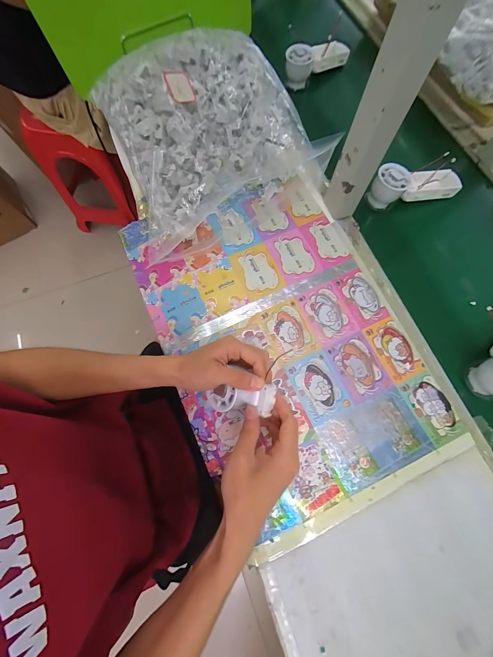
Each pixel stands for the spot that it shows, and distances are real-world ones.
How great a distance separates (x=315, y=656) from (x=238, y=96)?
76.5cm

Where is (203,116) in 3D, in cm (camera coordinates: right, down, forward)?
(-6.9, -33.6, 41.1)

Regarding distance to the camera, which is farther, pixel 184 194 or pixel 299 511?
pixel 184 194

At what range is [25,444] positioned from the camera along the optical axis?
253mm

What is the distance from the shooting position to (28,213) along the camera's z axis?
1257mm

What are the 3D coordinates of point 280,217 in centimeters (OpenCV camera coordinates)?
(5.8, -19.1, 44.7)

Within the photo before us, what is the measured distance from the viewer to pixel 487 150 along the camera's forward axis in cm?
49.2

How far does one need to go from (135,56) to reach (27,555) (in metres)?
0.64

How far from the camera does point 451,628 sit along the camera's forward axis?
0.29m

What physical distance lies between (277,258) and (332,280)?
0.10 metres

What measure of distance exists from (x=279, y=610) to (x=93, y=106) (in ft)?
3.88

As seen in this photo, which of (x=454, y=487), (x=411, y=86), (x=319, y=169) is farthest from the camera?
(x=319, y=169)

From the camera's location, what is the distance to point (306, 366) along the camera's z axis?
1.248ft

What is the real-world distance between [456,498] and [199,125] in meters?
0.64

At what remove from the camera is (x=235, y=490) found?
0.26 metres

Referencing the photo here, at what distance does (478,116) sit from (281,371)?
2.087 feet

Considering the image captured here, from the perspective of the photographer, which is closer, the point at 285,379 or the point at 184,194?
the point at 285,379

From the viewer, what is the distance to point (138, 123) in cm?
41.0

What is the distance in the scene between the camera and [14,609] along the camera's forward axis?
0.594ft

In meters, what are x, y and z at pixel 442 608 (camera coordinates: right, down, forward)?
(0.223, 0.320, 0.297)

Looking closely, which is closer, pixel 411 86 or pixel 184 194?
pixel 411 86

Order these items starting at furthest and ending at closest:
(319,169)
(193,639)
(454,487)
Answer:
(319,169), (454,487), (193,639)

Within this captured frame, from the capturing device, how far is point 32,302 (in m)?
1.21
